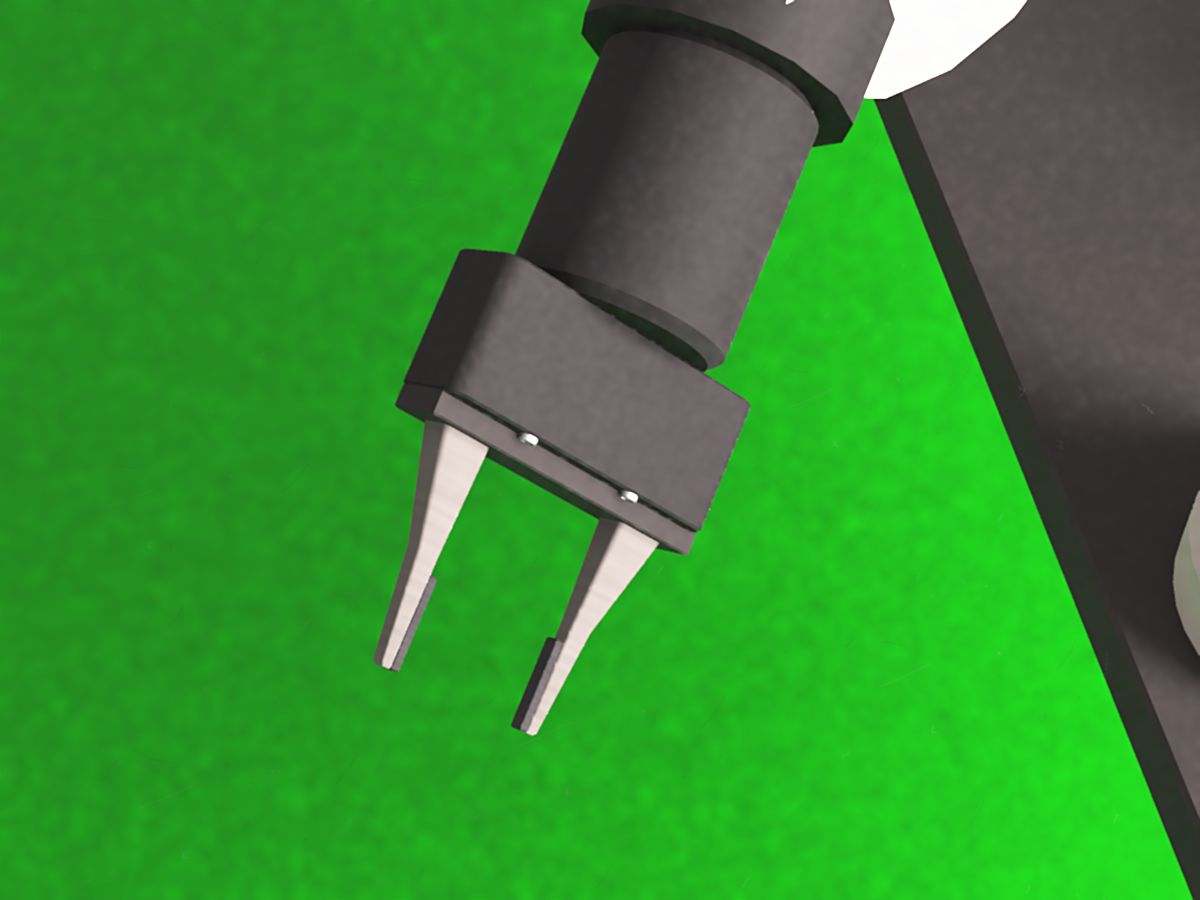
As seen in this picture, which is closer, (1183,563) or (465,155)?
(1183,563)

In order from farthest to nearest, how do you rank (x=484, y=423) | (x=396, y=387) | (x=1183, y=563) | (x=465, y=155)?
(x=465, y=155) → (x=396, y=387) → (x=1183, y=563) → (x=484, y=423)

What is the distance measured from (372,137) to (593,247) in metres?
1.832

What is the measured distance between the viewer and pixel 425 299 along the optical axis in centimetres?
221.9

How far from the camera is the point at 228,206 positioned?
7.504 feet

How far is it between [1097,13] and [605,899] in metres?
0.960

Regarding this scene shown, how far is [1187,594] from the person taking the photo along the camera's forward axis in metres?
0.857

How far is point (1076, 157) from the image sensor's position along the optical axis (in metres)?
1.018

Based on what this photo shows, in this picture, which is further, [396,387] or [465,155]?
[465,155]

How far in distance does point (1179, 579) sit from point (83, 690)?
4.122 feet

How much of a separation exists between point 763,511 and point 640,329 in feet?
4.994

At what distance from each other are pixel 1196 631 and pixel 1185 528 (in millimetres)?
43

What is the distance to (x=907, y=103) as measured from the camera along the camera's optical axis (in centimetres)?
103.6

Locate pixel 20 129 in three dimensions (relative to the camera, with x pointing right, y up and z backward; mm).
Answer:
(-564, 312, -2345)

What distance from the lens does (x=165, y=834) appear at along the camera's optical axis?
1.866 m

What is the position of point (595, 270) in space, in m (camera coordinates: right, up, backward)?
(-0.001, 0.041, -0.548)

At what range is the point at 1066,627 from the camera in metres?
2.008

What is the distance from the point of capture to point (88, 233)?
2.261 meters

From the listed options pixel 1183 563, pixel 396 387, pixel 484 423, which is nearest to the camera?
pixel 484 423

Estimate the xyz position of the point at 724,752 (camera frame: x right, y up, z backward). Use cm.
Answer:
(9.9, -24.2, -192.4)

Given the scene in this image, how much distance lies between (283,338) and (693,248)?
1664 millimetres

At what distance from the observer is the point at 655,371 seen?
1.864ft
